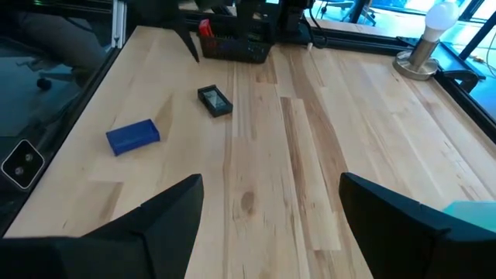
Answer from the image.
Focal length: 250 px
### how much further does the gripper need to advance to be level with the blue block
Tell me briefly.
Estimated 0.225 meters.

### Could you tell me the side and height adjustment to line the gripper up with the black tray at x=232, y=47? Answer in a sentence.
That's 0.054 meters left and 0.051 meters up.

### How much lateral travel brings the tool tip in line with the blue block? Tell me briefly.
Just about 0.174 meters left.

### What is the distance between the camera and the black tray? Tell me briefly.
Depth: 0.504 meters.

